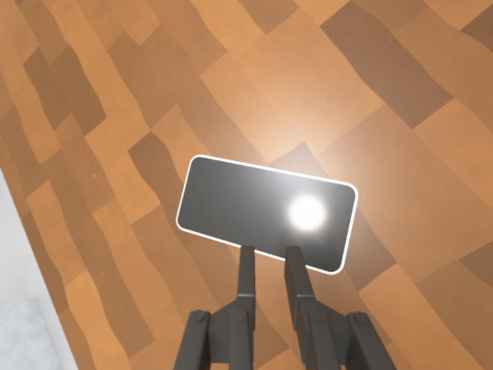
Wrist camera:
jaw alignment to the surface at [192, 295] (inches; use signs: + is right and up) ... (-2.4, -3.3)
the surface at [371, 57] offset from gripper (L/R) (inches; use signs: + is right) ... 3.4
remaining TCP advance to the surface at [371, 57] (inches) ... 4.6
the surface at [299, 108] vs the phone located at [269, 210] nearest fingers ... phone located at [269, 210]
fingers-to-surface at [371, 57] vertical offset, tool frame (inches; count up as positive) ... 4.4
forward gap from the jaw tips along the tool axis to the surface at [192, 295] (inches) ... 2.3
